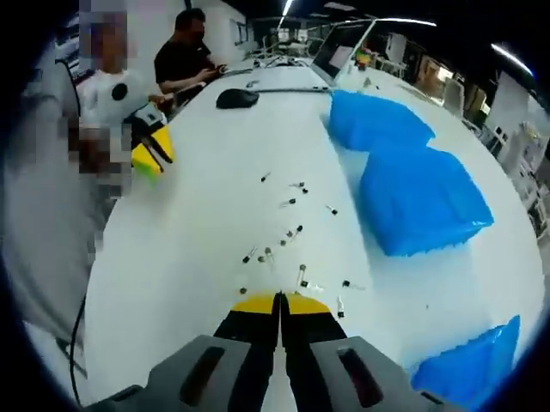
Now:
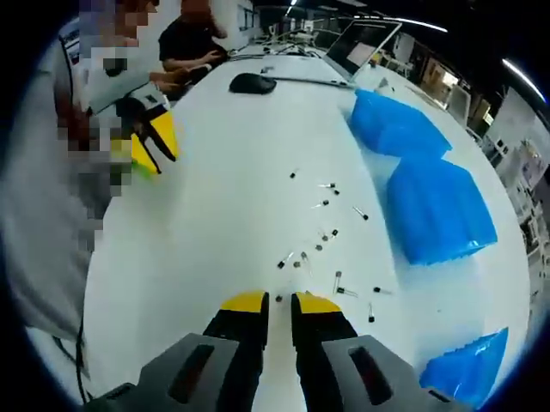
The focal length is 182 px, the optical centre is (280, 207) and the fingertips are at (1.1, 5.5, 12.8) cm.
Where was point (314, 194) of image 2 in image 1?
[281, 194]
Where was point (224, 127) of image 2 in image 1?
[210, 140]
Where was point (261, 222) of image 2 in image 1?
[232, 222]
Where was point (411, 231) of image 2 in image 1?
[385, 222]
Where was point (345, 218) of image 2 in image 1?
[311, 214]
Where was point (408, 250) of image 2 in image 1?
[383, 241]
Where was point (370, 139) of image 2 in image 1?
[344, 137]
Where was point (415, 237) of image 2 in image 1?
[390, 227]
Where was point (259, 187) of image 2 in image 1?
[233, 192]
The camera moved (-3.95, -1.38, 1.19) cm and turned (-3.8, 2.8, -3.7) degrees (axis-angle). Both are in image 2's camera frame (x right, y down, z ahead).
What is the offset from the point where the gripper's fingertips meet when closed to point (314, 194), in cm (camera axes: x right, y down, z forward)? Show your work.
Same point in image 1: (281, 194)
Lens distortion: small
Corrected for the turn = (281, 194) rotated by (3.8, -2.8, 3.7) degrees = (273, 182)
Disparity in x = 273 - 314 = -41 px
Pixels from centre = 273 - 280 = -7 px
Depth = (focal length * move right - pixels from centre * move ahead) / disparity = (182 * (-3.95) - (-7) * 1.19) / (-41) = (-718.9 - (-8.33)) / (-41) = -710.57 / (-41) = 17.3 cm
Right of the camera = (x - centre x) * depth / focal length = (314 - 280) * 17.3 / 182 = 3.2 cm
Down from the camera = (y - centre y) * depth / focal length = (194 - 207) * 17.3 / 182 = -1.2 cm
From the fingertips = (right, down, depth) - fingertips = (3.2, -1.2, 17.3) - (1.1, 5.5, 12.8) = (2.1, -6.7, 4.5) cm
Between the fingers? no
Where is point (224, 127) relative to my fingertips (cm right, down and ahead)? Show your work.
Same point in image 1: (210, 140)
Lens distortion: too large to triangulate
Depth: about 23.8 cm
Right of the camera: about -8.1 cm
Down from the camera: about -11.7 cm
From the fingertips = (right, down, depth) - fingertips = (-8.1, -11.7, 23.8) - (1.1, 5.5, 12.8) = (-9.2, -17.2, 11.0) cm
Between the fingers? no
